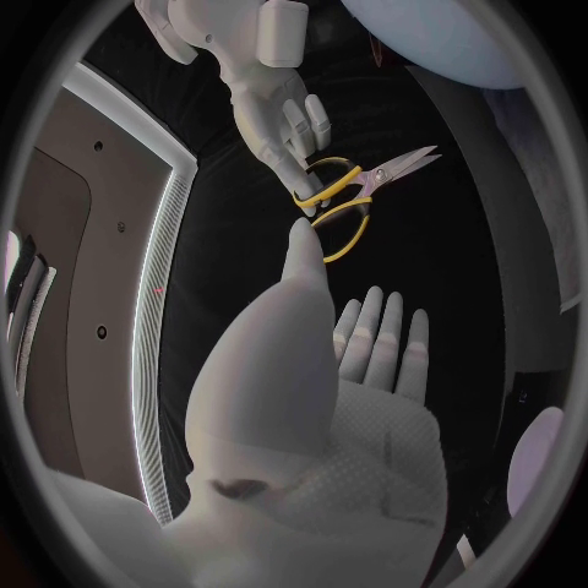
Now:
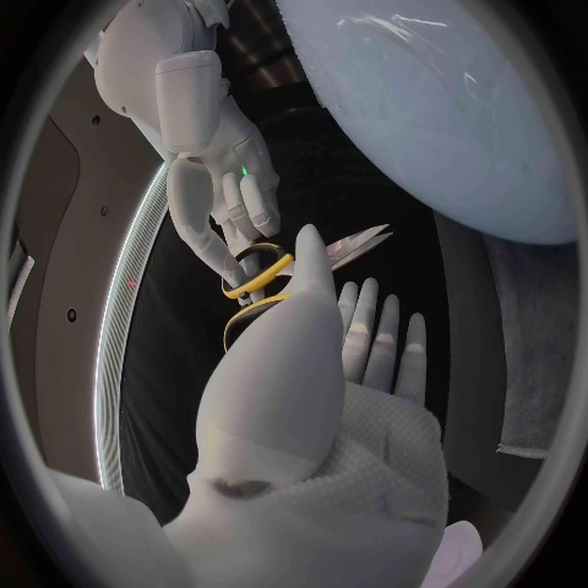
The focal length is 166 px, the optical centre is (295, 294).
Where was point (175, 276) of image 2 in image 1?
[201, 272]
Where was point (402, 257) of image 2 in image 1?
[425, 203]
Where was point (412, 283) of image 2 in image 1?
[439, 226]
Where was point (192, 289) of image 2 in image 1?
[220, 279]
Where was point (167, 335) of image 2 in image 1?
[199, 330]
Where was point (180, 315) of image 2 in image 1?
[210, 307]
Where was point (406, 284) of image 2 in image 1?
[433, 228]
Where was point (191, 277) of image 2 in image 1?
[217, 268]
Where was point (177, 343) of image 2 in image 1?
[210, 335]
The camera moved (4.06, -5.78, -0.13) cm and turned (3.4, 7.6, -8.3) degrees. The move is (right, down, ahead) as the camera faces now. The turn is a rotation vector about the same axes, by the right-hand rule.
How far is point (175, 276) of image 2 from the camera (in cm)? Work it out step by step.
Match in image 1: (201, 272)
Lens distortion: too large to triangulate
Estimated depth ≈ 83.5 cm
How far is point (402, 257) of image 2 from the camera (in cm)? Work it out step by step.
Match in image 1: (425, 203)
Lens distortion: too large to triangulate
Estimated depth ≈ 50.9 cm
